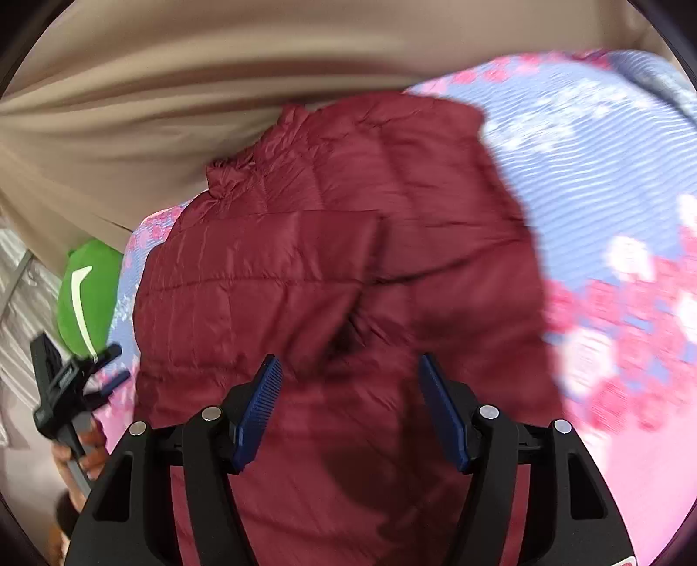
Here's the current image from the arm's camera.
1. Is the surface at (227, 373) more than 0.1 meters from where the picture was taken? Answer yes or no.
yes
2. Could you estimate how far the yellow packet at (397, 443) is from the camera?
yellow packet not found
3. Locate a beige curtain with one point.
(174, 109)
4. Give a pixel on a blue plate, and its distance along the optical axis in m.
not in this picture
